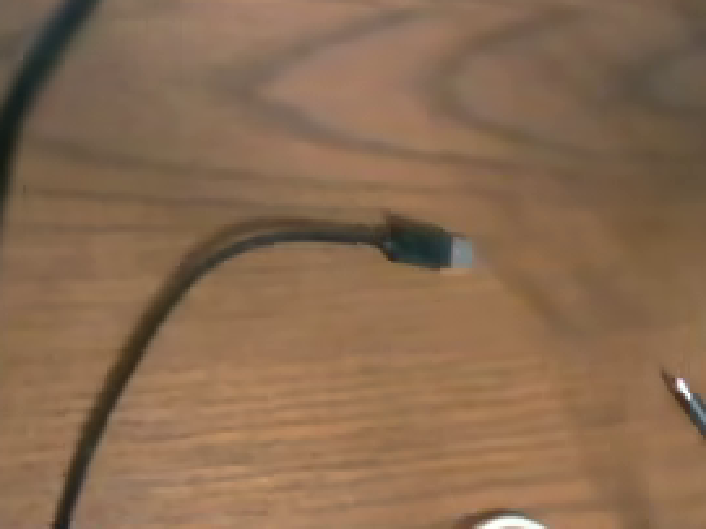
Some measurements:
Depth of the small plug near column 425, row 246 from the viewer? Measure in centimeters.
roughly 35.6 centimeters
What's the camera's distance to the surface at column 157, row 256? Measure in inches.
roughly 12.4 inches
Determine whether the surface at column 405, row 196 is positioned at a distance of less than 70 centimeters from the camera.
yes
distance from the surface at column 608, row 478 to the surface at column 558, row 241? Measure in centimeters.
roughly 10.5 centimeters
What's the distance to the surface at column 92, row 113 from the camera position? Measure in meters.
roughly 0.322 meters
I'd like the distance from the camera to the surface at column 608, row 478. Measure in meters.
roughly 0.363 meters
